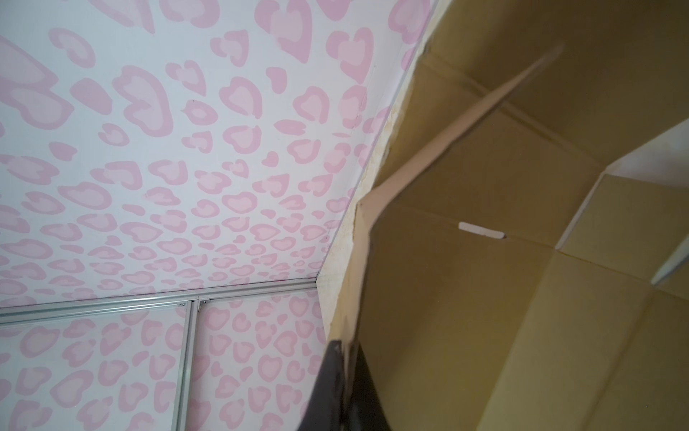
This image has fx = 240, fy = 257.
- What is the distance between the spot at (269, 411) and the spot at (315, 132), measured point to point, in cm?
= 72
- Looking at this photo, what's the depth of the spot at (405, 105), in cm?
= 10
- camera to the spot at (315, 132) distance pls
Measure in cm.
= 45
- Does the spot at (269, 411) lie farther from the camera than the spot at (237, 23)? (yes/no)
= yes
- what is distance of the spot at (333, 406) to the camera
Measure in cm.
= 6
